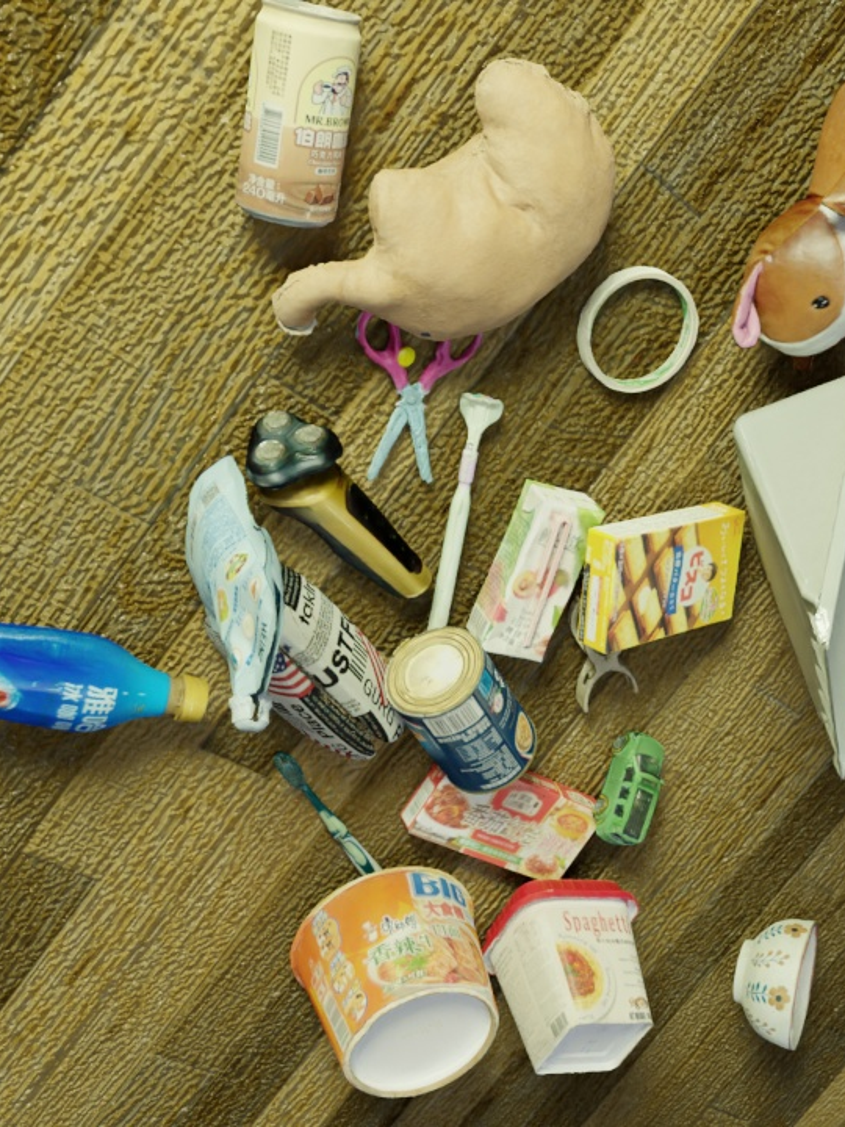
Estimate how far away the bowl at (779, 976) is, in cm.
129.4
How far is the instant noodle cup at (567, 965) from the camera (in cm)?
114.8
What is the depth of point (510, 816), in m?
1.112
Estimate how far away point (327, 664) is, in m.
0.946
